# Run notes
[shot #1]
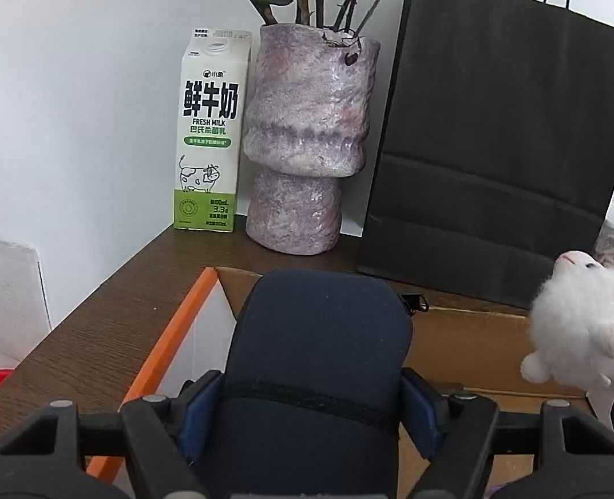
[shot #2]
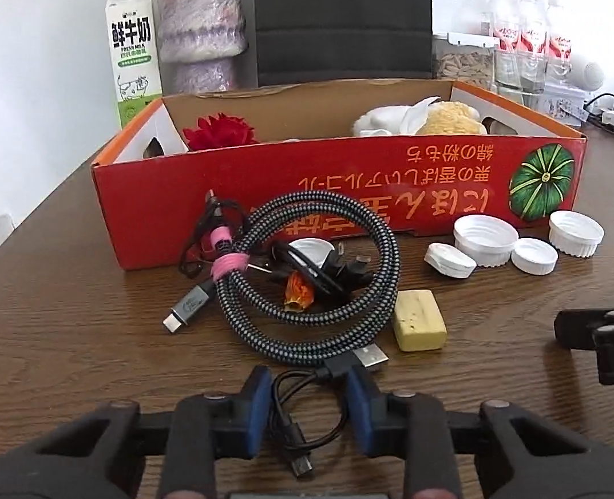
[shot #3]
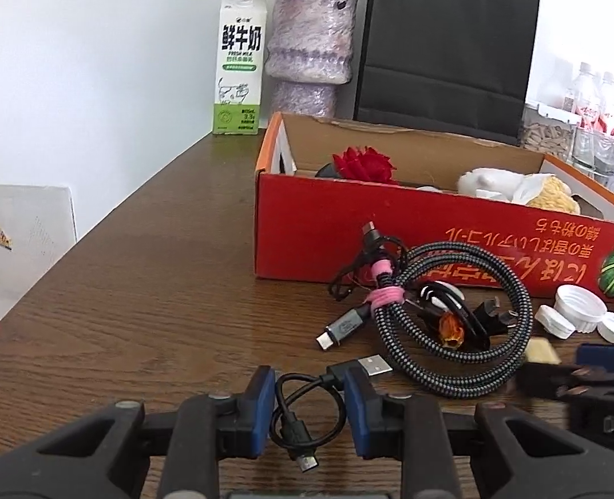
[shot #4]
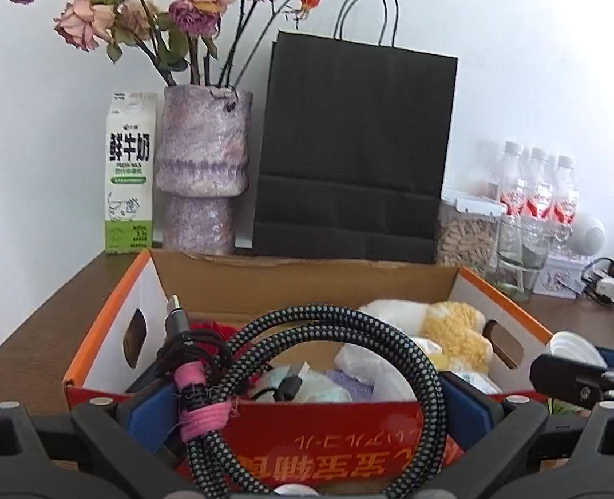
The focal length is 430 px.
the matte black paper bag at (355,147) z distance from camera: 55.6 centimeters
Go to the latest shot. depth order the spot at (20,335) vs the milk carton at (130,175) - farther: the milk carton at (130,175)
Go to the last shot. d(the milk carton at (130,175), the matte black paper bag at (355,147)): 31.1 centimeters
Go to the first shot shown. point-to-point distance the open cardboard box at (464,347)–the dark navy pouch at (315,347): 17.7 centimeters
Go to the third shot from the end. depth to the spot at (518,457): 6.7 centimeters
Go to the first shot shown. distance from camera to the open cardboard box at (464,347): 27.9 centimeters
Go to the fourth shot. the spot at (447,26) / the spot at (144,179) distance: 53.0 centimeters
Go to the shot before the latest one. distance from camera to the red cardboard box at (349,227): 25.1 centimeters
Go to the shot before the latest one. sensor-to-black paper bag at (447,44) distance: 55.0 centimeters
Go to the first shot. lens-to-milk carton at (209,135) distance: 44.5 centimeters
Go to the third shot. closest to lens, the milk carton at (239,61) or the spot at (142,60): the milk carton at (239,61)
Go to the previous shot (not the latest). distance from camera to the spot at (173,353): 20.3 centimeters
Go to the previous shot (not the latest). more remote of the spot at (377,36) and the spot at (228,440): the spot at (377,36)
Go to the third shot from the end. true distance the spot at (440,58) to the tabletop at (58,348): 60.2 centimeters
